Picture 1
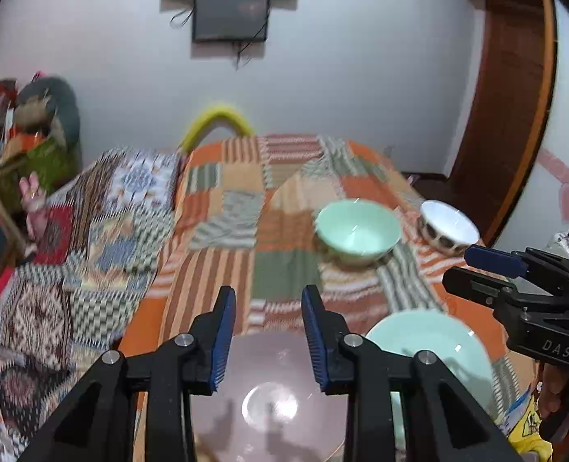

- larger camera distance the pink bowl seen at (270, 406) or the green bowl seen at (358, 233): The green bowl.
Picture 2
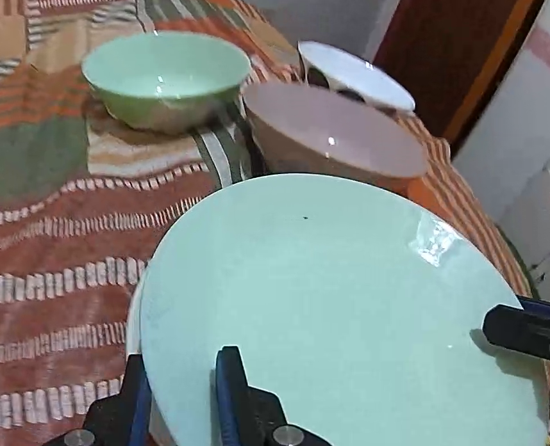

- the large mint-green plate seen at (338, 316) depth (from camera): 6 inches.
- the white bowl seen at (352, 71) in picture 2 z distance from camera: 18 inches.
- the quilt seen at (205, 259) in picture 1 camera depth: 15 inches.
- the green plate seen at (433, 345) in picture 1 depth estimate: 10 inches.
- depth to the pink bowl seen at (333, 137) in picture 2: 14 inches.
